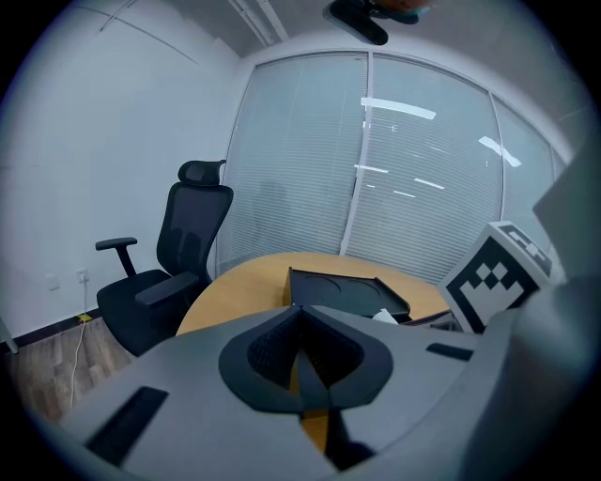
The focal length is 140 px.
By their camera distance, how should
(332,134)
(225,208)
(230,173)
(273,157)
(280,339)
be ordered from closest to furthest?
(280,339)
(225,208)
(332,134)
(273,157)
(230,173)

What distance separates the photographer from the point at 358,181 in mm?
760

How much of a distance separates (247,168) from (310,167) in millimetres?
509

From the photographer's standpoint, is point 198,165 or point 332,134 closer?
point 198,165

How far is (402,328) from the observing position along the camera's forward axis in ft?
0.20

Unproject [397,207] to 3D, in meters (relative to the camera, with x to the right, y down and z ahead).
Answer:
(0.561, -0.185, 0.711)

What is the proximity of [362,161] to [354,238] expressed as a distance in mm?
462

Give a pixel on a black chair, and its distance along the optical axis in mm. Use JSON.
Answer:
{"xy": [178, 263], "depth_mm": 649}

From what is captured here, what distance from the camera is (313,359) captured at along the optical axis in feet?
0.28

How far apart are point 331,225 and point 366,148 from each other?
516 millimetres

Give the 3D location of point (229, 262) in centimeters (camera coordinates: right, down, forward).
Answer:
(-64.0, 21.2, 121.6)

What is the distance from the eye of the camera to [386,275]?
60.9 centimetres

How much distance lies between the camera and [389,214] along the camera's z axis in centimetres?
73.5

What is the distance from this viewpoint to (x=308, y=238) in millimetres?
921

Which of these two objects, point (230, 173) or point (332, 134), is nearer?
point (332, 134)

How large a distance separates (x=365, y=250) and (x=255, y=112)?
134.8 centimetres

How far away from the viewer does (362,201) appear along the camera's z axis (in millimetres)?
775

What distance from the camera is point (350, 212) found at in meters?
0.80
